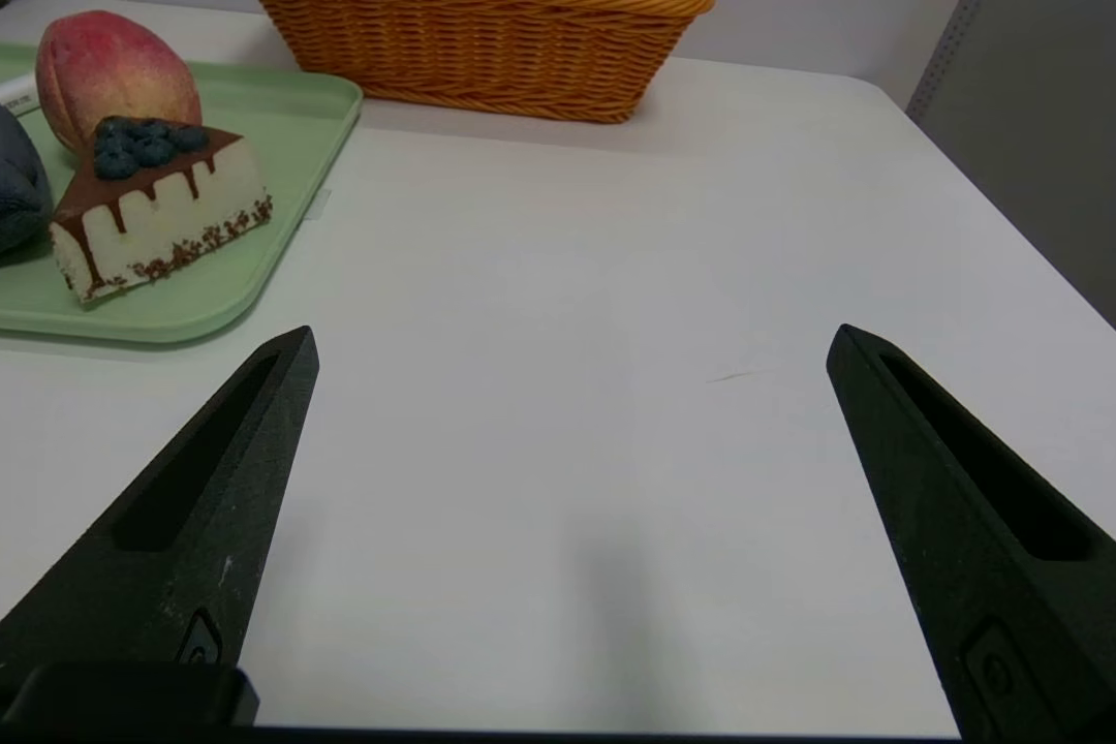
Which image direction, right or left, takes a centred tool away from the green tray at column 293, row 110? Format: JSON

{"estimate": "right"}

Which side should I shove the green tray at column 293, row 110 from, right or left, so it slides out of the frame across the more distant side edge? Format: JSON

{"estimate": "left"}

